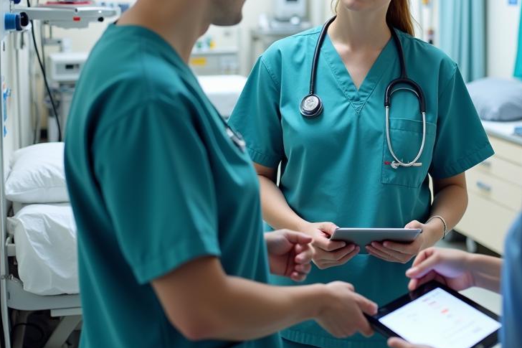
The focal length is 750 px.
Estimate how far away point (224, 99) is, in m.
4.71
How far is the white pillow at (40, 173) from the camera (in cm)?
263.7
